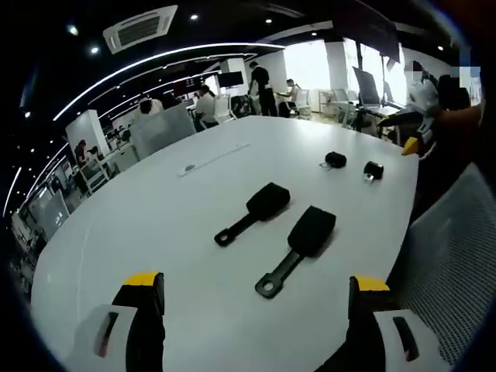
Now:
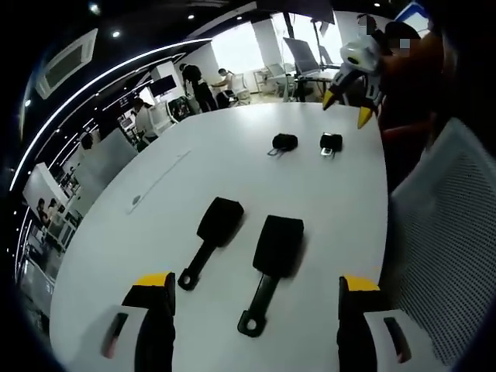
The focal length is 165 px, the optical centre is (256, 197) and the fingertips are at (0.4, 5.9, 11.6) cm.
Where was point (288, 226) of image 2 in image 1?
[324, 218]
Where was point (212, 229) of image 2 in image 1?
[260, 205]
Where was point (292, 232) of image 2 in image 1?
[326, 221]
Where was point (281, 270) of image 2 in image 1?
[309, 248]
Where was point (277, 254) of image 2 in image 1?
[309, 234]
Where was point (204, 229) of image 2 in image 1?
[253, 203]
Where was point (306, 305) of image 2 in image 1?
[320, 285]
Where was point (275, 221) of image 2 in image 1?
[314, 211]
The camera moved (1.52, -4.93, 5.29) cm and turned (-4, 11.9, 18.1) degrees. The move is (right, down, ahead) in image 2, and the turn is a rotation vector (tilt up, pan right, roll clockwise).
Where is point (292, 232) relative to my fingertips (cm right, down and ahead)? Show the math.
In image 1: (326, 221)
Lens distortion: small
Without the rotation = (326, 221) rotated by (4, -11.9, -18.1) degrees = (291, 192)
Disparity in y = 192 − 232 = -40 px
Pixels from centre = 192 − 197 = -5 px
Depth = (focal length × move down − pixels from centre × move ahead) ÷ disparity = (165 × (-4.93) − (-5) × 5.29) ÷ (-40) = (-813.45 − (-26.45)) ÷ (-40) = -787 ÷ (-40) = 19.7 cm
Right of the camera ≈ 4.4 cm
Down from the camera ≈ 4.3 cm
From the fingertips = (right, down, depth) − fingertips = (4.4, 4.3, 19.7) − (0.4, 5.9, 11.6) = (4.0, -1.6, 8.1) cm
Between the fingers? no
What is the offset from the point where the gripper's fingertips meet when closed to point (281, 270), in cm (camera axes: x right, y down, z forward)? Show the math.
In image 1: (309, 248)
Lens distortion: too large to triangulate
Depth ≈ 17.7 cm
Right of the camera ≈ 2.9 cm
Down from the camera ≈ 8.6 cm
From the fingertips = (right, down, depth) − fingertips = (2.9, 8.6, 17.7) − (0.4, 5.9, 11.6) = (2.5, 2.7, 6.1) cm
Between the fingers? no
